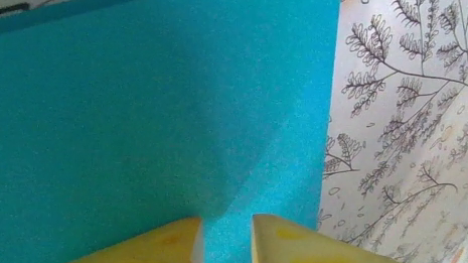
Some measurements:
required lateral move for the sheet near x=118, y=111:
left
